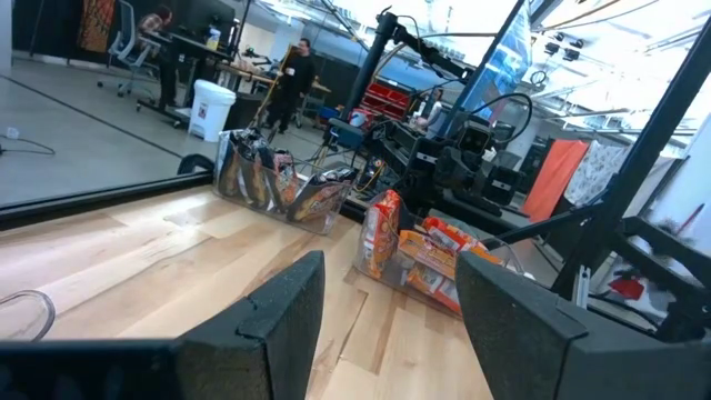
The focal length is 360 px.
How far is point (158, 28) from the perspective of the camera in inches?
156.97

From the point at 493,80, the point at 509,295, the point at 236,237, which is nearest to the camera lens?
the point at 509,295

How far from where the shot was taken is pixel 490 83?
1059 mm

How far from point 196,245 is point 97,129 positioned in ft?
11.125

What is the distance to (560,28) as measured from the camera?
13.997ft

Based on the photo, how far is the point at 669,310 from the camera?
0.722m

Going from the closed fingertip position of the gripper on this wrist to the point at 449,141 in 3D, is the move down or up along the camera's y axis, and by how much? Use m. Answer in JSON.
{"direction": "up", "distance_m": 0.128}

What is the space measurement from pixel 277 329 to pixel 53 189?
100.81 inches

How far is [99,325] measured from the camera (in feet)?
0.978

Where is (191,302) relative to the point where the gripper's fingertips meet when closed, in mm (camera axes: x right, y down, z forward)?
(-180, 82, 255)

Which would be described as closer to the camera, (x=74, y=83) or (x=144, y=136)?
(x=144, y=136)

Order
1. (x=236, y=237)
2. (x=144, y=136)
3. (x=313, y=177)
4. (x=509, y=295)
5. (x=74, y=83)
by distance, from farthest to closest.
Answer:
(x=74, y=83) → (x=144, y=136) → (x=313, y=177) → (x=236, y=237) → (x=509, y=295)

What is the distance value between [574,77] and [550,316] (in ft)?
17.110

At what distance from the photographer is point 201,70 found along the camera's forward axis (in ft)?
14.161

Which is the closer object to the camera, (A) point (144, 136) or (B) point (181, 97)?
(A) point (144, 136)

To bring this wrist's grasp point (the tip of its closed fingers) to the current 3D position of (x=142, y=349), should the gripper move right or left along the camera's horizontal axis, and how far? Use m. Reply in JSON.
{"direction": "left", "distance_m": 0.032}

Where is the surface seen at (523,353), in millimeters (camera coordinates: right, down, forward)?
(32, 30, 70)

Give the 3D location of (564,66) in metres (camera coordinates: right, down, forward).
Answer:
(2.508, -1.669, 4.336)

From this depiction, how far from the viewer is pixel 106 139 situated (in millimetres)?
2942

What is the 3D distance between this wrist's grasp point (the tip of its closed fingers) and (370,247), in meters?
0.456

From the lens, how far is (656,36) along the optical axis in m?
3.953

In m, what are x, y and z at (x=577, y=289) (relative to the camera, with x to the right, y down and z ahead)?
(0.423, 0.167, 0.691)

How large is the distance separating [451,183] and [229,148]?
1.234 ft

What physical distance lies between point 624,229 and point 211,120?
400.3 cm

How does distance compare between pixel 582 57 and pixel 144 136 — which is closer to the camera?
pixel 144 136

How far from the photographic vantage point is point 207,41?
4020mm

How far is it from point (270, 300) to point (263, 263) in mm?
434
